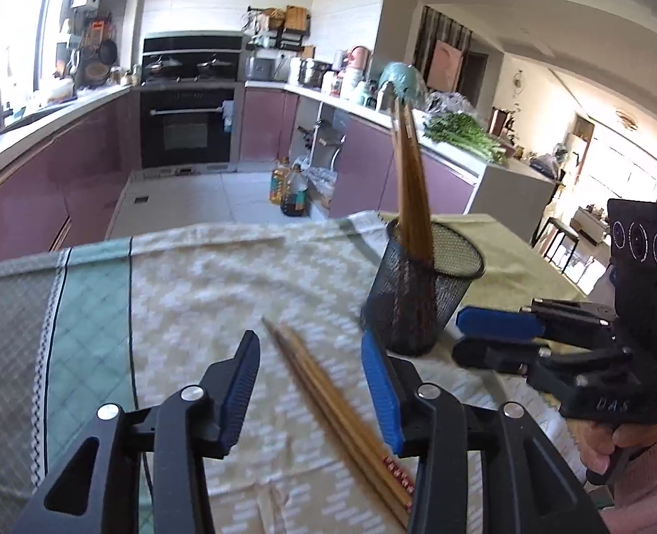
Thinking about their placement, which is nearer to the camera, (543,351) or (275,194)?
(543,351)

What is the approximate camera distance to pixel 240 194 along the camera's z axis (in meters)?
1.980

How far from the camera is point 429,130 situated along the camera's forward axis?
899 millimetres

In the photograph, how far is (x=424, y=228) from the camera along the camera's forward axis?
0.243m

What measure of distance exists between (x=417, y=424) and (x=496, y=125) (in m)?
1.363

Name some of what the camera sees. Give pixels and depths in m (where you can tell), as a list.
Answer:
- oven (188, 129): 1.875 m
- patterned tablecloth (192, 297): 0.249 m
- black mesh cup (422, 289)

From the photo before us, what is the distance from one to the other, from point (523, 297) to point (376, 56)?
174.4cm

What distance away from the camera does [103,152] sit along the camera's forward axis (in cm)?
116.0

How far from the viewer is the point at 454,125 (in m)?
0.847

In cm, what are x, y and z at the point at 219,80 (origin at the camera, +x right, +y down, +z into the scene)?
(-79.7, -139.6, 176.8)

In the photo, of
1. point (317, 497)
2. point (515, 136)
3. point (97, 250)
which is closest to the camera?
point (317, 497)

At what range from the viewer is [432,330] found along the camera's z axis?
23.8cm

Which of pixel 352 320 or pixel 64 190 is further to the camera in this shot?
pixel 64 190

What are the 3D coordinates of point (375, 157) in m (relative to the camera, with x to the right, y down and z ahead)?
(0.202, -0.459, 1.173)

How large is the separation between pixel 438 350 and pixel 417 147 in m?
0.187

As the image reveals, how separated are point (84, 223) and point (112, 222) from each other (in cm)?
53.5

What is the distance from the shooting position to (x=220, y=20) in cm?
175.9

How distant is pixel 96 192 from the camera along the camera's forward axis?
1.071 metres
